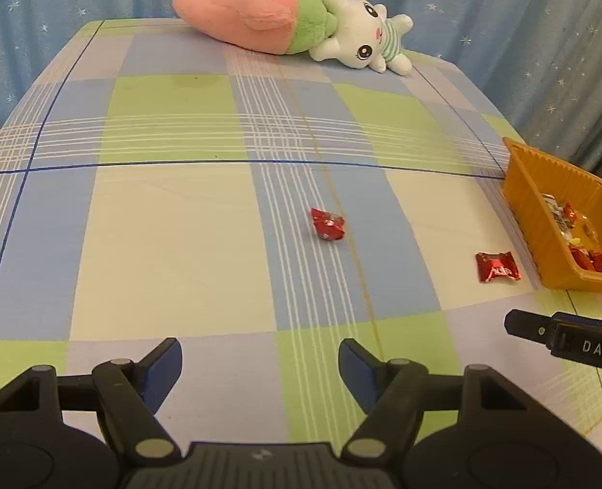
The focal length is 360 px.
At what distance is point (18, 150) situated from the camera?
284 millimetres

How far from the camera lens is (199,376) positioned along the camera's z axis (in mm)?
216

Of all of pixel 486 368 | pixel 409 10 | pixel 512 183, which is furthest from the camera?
pixel 409 10

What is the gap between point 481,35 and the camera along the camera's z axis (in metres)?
0.78

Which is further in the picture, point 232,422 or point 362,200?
point 362,200

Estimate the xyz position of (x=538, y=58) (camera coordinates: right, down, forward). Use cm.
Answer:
(67.0, -50.9, 74.3)

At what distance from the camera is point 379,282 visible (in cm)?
29.6

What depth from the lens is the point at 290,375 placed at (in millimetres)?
231

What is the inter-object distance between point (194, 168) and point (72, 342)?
0.628ft

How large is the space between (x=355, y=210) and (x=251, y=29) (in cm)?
31.1

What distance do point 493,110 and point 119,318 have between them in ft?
2.33

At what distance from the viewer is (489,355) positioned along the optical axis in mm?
277

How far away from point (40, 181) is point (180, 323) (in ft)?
0.66

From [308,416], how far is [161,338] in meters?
0.11

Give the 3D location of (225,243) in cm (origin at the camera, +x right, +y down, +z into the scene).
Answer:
(-5.9, -0.1, 28.2)

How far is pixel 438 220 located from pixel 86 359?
34.3 centimetres

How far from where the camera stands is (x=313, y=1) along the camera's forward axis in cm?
43.6

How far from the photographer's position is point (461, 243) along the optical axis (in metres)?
0.35

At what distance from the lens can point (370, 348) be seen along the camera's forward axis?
0.846 ft

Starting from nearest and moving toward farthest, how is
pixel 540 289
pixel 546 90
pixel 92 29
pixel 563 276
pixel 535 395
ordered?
pixel 535 395, pixel 563 276, pixel 540 289, pixel 92 29, pixel 546 90

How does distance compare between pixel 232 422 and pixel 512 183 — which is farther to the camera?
pixel 512 183

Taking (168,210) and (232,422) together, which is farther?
(168,210)

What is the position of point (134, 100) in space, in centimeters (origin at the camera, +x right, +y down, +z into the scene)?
(-18.9, -17.0, 36.7)
